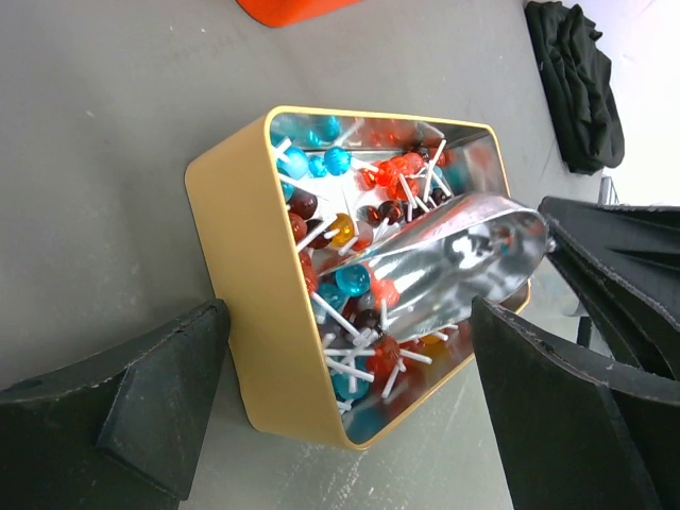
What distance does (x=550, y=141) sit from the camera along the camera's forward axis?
549 millimetres

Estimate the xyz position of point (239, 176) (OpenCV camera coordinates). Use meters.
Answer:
(-0.034, -0.025, 0.134)

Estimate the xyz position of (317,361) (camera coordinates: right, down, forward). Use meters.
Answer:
(-0.009, 0.032, 0.127)

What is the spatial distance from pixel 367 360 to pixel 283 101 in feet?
0.420

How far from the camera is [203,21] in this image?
17.4cm

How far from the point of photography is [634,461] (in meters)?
0.063

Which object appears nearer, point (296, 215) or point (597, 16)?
point (296, 215)

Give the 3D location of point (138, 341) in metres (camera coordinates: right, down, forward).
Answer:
(-0.051, 0.021, 0.103)

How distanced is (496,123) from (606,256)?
27.6 cm

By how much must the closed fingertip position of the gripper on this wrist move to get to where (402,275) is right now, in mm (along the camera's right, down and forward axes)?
(21, -11, 13)

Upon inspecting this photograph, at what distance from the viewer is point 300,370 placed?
0.436ft

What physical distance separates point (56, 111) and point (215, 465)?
13.0 centimetres

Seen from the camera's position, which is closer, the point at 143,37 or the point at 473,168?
the point at 143,37

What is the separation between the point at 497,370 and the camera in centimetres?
12.1

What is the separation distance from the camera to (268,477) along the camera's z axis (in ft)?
0.537

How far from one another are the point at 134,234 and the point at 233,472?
0.308ft

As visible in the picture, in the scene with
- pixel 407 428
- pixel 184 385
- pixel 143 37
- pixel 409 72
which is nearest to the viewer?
pixel 184 385

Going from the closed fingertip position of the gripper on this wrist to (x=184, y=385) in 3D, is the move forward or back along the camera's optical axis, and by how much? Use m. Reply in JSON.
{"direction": "back", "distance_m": 0.038}

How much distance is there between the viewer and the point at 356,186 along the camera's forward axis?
0.215 metres

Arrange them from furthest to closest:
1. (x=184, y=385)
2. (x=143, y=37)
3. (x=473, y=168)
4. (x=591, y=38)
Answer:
(x=591, y=38), (x=473, y=168), (x=143, y=37), (x=184, y=385)

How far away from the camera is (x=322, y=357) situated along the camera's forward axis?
0.413ft

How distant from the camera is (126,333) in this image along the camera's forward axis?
13.4 cm

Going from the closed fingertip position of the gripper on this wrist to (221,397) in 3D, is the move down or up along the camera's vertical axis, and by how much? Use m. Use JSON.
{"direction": "down", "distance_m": 0.034}

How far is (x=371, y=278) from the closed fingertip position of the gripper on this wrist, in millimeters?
17

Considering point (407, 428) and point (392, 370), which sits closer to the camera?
point (392, 370)

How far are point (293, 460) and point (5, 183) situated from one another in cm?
14.2

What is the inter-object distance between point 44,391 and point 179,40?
5.70 inches
